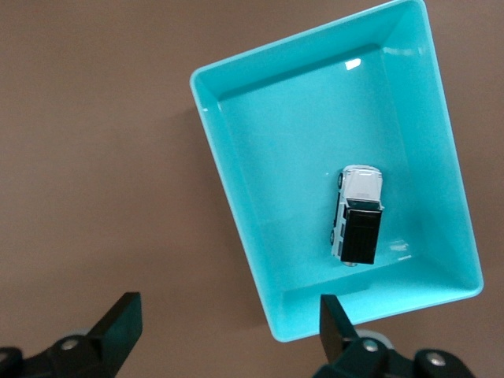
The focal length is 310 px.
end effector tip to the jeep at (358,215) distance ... 25 cm
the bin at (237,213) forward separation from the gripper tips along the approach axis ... 18 cm
